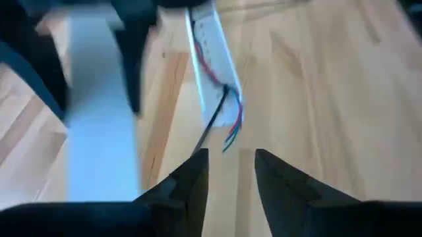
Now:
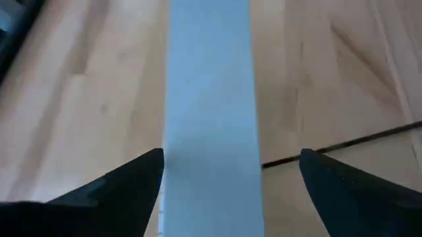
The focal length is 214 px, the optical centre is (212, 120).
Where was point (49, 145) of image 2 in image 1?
hidden
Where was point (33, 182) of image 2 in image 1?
[42, 107]
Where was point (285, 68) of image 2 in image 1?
[240, 49]
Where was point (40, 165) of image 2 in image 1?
hidden
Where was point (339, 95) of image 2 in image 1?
[271, 65]
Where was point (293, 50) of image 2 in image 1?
[246, 40]
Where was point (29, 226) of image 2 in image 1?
on the gripper
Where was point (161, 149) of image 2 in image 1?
on the gripper
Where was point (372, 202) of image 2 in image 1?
on the gripper
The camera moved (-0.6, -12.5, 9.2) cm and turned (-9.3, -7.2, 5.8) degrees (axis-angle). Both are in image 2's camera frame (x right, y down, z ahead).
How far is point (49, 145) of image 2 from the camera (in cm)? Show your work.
Match in image 1: hidden, so can't triangulate
Depth ≈ 27.0 cm
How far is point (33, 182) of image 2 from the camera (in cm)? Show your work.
Match in image 1: (42, 107)
Lens distortion: small
Without the rotation = (42, 107) rotated by (9.3, 7.2, -5.8) degrees = (78, 89)
Disparity in y = 89 - 182 = -93 px
Pixels from centre = 89 - 120 = -31 px
Depth = (focal length * move down - pixels from centre * move ahead) / disparity = (214 * (-12.5) - (-31) * 9.2) / (-93) = (-2675 - (-285.2)) / (-93) = -2389.8 / (-93) = 25.7 cm
